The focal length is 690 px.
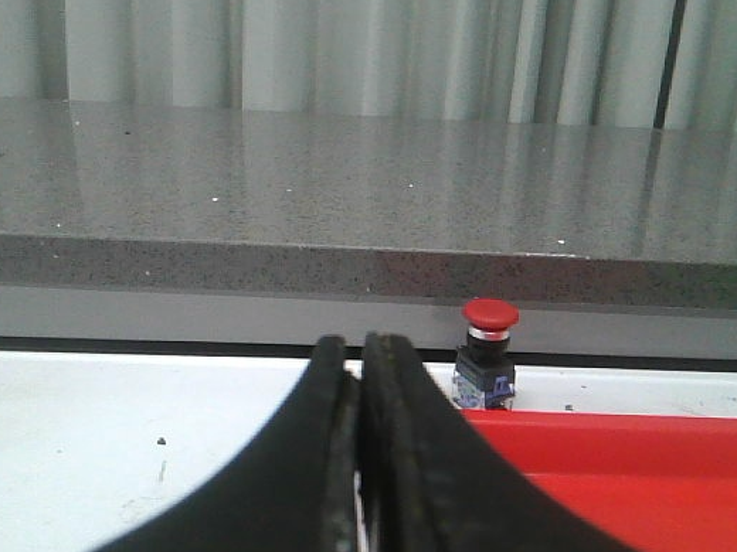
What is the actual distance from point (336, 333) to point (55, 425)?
0.687 feet

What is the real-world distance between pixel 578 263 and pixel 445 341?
122 millimetres

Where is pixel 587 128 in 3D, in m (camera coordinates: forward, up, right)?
(1.090, 0.234, 0.346)

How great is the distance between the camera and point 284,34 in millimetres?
1052

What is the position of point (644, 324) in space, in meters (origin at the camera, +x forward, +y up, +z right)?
(0.560, -0.038, 0.219)

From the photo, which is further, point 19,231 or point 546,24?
point 546,24

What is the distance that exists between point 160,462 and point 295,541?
0.40m

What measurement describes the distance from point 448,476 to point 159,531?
0.03 meters

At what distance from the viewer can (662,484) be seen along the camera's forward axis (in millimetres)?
431

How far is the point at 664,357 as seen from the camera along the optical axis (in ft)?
1.89

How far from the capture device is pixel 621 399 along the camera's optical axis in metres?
0.53

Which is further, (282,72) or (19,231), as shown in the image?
(282,72)

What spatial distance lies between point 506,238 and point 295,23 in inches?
25.70

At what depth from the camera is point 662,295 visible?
0.54m

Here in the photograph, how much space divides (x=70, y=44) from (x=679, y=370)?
37.15 inches

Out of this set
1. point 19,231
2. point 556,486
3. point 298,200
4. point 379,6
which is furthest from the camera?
point 379,6

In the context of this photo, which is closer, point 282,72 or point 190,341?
point 190,341

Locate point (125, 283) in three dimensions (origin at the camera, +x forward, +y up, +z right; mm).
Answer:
(534, -6, -186)

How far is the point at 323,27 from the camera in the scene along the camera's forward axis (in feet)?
3.57

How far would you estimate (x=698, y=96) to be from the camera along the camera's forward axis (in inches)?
44.67

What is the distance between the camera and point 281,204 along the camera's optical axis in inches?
24.40

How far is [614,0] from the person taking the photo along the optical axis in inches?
42.64

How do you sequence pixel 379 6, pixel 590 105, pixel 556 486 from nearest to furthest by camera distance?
pixel 556 486, pixel 379 6, pixel 590 105
